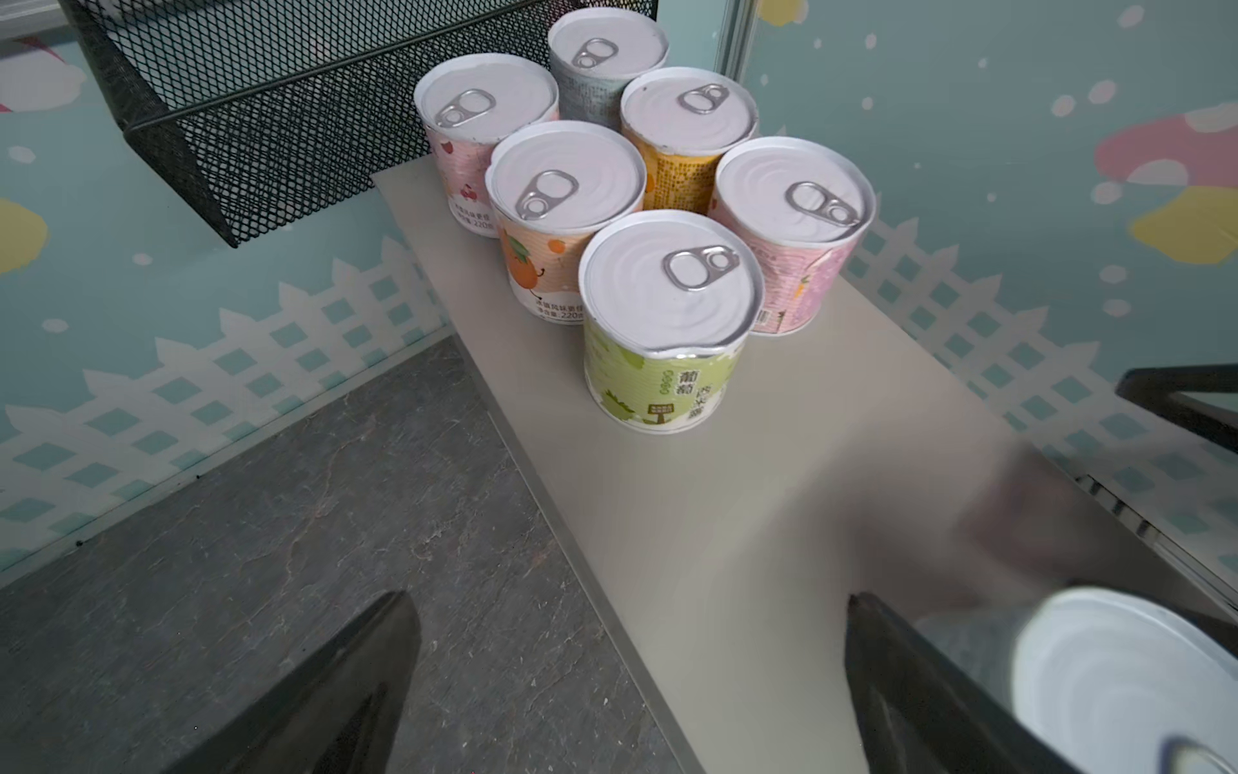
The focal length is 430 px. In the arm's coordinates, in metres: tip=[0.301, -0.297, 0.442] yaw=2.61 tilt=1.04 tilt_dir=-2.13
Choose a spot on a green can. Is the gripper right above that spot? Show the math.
Green can: pixel (669, 315)
Where the gripper would land: (614, 647)
Offset right in the image ~ 0.019 m
Offset up in the image ~ 0.099 m
Image right, in the arm's axes = (cos(yaw), sin(yaw)) = (cos(2.61), sin(2.61)) = (-0.862, 0.507)
Image up, in the arm's axes = (-sin(yaw), cos(yaw)) = (-0.507, -0.862)
Move = offset right * image right + offset up * image up = 0.019 * (-0.862, 0.507) + 0.099 * (-0.507, -0.862) = (-0.067, -0.076) m
New position = tip + move = (0.301, -0.297) + (-0.067, -0.076) = (0.234, -0.373) m
Distance to move = sqrt((-0.067)**2 + (-0.076)**2) = 0.101 m
Lined up (within 0.02 m)? 0.101 >= 0.02, so no
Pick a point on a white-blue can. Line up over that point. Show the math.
White-blue can: pixel (1104, 676)
Where the gripper would land: (614, 647)
Offset right in the image ~ 0.132 m
Offset up in the image ~ -0.011 m
Image right, in the arm's axes = (cos(yaw), sin(yaw)) = (cos(2.61), sin(2.61)) = (-0.862, 0.507)
Image up, in the arm's axes = (-sin(yaw), cos(yaw)) = (-0.507, -0.862)
Move = offset right * image right + offset up * image up = 0.132 * (-0.862, 0.507) + (-0.011) * (-0.507, -0.862) = (-0.108, 0.076) m
New position = tip + move = (0.301, -0.297) + (-0.108, 0.076) = (0.193, -0.221) m
Distance to move = sqrt((-0.108)**2 + 0.076**2) = 0.132 m
Lined up already (within 0.02 m)? 0.132 >= 0.02, so no
